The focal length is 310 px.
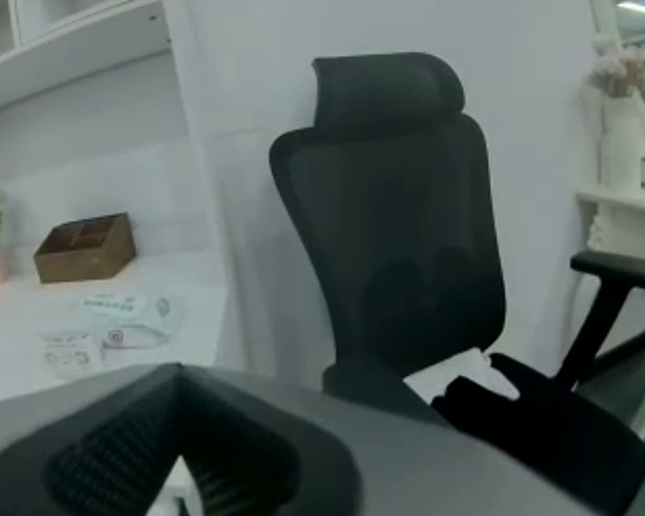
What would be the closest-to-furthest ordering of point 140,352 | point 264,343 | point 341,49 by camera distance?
point 140,352 → point 341,49 → point 264,343

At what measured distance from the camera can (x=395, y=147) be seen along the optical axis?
652 mm

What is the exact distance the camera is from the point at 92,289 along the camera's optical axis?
0.503 meters

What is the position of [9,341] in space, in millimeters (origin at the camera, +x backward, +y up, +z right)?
(-329, -156, -468)

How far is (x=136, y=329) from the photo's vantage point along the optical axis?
350mm

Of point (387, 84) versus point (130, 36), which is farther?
point (387, 84)

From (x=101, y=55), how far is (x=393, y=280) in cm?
76.1

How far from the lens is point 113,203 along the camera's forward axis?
25.12 inches

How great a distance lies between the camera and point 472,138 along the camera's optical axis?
722 millimetres

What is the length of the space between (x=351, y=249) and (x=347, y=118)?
246 millimetres

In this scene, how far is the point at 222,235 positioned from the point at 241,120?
0.964 ft

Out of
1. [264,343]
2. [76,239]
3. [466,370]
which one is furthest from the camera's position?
[264,343]

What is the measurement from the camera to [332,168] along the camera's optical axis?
0.606 m

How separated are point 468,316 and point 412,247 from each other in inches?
8.79

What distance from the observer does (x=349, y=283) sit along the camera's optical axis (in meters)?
0.627

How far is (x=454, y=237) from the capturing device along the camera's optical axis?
70.4cm

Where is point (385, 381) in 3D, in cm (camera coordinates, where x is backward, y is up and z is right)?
(-36.0, -13.3, 7.3)

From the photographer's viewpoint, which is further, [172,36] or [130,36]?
[130,36]

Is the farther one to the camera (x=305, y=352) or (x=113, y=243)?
(x=305, y=352)

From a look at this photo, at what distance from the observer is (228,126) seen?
0.641m

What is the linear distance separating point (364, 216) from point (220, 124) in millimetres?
367

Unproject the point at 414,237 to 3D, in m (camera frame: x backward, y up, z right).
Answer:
(-0.671, 0.039, 0.185)

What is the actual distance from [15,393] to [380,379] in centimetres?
42.2
